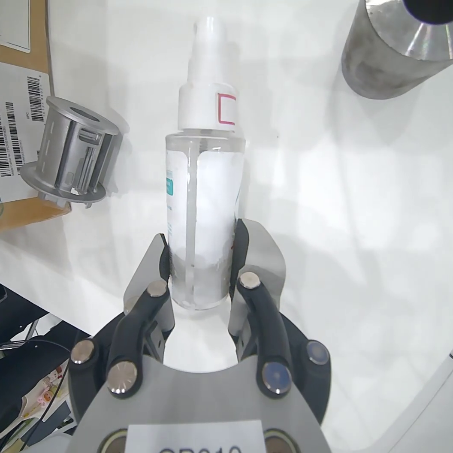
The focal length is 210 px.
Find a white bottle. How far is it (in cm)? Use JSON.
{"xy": [204, 156], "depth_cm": 8.4}
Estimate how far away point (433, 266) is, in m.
0.107
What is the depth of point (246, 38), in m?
0.109
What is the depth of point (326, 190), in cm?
12.0
